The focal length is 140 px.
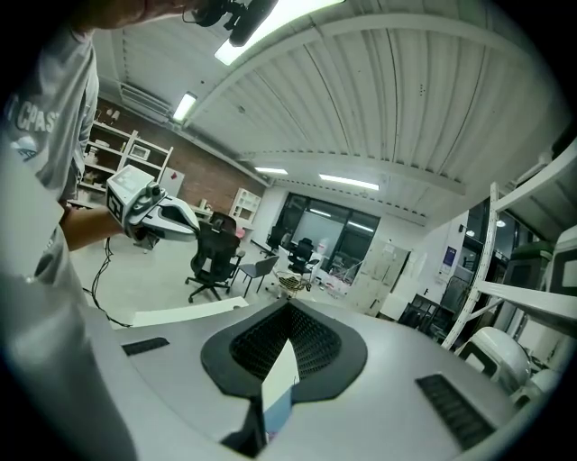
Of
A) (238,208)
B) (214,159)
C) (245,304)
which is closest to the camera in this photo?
(245,304)

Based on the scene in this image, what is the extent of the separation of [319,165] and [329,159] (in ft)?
2.459

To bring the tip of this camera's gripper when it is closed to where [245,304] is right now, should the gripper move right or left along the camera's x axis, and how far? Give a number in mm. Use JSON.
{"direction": "left", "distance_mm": 262}

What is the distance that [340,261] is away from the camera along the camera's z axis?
404.8cm

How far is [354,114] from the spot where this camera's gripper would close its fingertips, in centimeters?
211.8

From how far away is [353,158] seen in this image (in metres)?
2.087

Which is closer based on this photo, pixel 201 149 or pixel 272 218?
pixel 201 149

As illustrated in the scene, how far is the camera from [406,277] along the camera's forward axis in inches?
99.97

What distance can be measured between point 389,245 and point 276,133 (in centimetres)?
357.3

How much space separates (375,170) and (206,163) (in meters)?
4.442

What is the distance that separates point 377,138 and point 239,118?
2463 millimetres

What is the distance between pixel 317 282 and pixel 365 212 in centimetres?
256.9

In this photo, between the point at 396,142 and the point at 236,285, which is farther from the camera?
the point at 236,285

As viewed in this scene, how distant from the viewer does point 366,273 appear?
3.035 m

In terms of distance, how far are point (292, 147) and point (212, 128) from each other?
2.118m

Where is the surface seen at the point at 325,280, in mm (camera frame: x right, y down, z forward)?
(1091, 1446, 3802)

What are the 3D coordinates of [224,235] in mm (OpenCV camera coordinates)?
(-670, 41, 1326)

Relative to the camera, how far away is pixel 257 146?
311.9cm

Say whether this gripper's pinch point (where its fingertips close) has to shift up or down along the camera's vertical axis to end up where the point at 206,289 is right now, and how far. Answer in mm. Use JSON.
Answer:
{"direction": "down", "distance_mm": 777}

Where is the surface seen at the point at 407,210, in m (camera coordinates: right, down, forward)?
(3.221, -0.578, 2.963)

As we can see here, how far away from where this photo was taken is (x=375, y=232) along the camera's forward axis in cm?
339.6

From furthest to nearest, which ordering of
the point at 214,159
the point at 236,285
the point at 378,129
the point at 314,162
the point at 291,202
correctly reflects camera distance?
the point at 291,202, the point at 214,159, the point at 314,162, the point at 236,285, the point at 378,129

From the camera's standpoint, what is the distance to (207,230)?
1.297 metres

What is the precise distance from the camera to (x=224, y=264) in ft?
4.800

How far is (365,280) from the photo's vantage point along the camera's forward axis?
301.6 centimetres

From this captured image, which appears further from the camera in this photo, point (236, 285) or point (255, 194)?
point (255, 194)

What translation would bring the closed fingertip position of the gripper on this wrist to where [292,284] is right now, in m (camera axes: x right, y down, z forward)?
(0.065, 0.778, 1.956)
